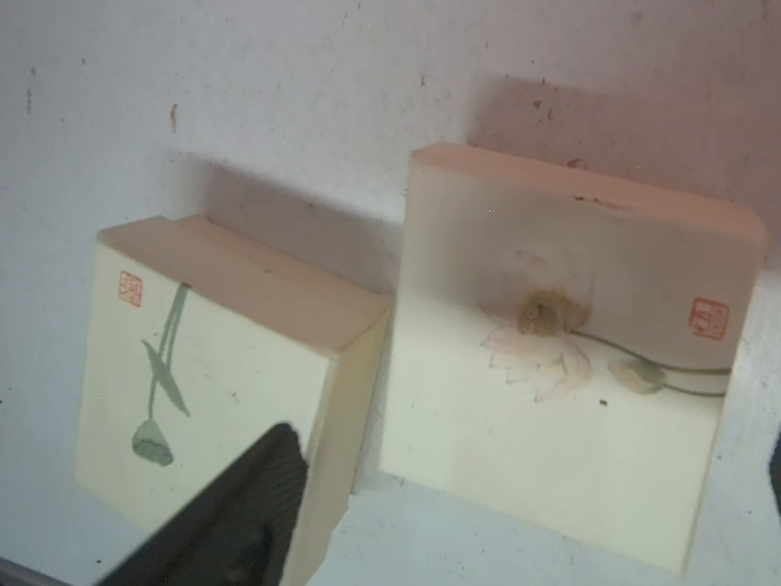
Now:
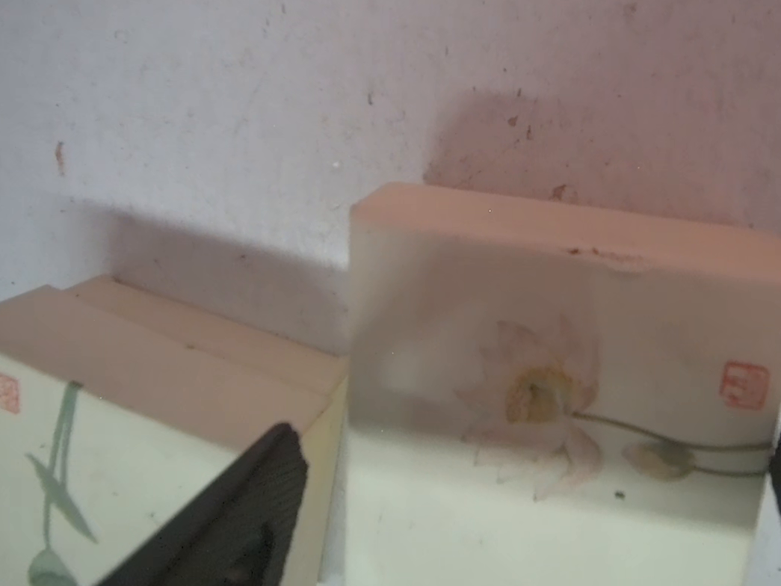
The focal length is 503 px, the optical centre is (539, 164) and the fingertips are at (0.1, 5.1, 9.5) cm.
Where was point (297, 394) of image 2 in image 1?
[348, 314]
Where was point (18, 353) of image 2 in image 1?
[144, 259]
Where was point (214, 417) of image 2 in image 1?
[289, 319]
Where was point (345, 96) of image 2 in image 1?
[403, 77]
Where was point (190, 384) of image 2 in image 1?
[269, 296]
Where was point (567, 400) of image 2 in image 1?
[567, 319]
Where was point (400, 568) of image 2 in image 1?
[425, 449]
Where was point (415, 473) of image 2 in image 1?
[443, 369]
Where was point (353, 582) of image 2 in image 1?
[386, 458]
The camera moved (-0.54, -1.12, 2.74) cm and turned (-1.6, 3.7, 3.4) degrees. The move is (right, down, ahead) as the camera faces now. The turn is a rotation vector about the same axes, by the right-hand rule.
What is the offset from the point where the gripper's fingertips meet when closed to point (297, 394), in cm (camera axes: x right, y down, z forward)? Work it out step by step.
Same point in image 1: (348, 314)
Lens distortion: small
Corrected for the turn = (348, 314) rotated by (1.6, -3.7, -3.4) degrees = (321, 315)
Shift in y = 315 - 394 = -79 px
Pixels from centre = 315 - 164 = 151 px
Depth = (focal length * move down - pixels from centre * move ahead) / shift = (503 * (-1.12) - 151 * 2.74) / (-79) = (-563.36 - 413.74) / (-79) = -977.1 / (-79) = 12.4 cm
Right of the camera ~ -6.0 cm
Down from the camera ~ 5.3 cm
From the fingertips = (right, down, depth) - fingertips = (-6.0, 5.3, 12.4) - (0.1, 5.1, 9.5) = (-6.1, 0.2, 2.9) cm
Would the fingertips close on that exact spot? no
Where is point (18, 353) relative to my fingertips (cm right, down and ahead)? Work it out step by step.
Same point in image 1: (144, 259)
Lens distortion: small
Corrected for the turn = (144, 259) rotated by (1.6, -3.7, -3.4) degrees = (98, 275)
Shift in x = 98 - 18 = 80 px
Pixels from centre = 98 - 539 = -441 px
Depth = (focal length * move right - pixels from centre * move ahead) / shift = (503 * (-0.54) - (-441) * 2.74) / 80 = (-271.62 - (-1208.34)) / 80 = 936.72 / 80 = 11.7 cm
Right of the camera ~ -12.2 cm
Down from the camera ~ 4.1 cm
From the fingertips = (right, down, depth) - fingertips = (-12.2, 4.1, 11.7) - (0.1, 5.1, 9.5) = (-12.3, -1.0, 2.2) cm
Would the fingertips close on that exact spot? no
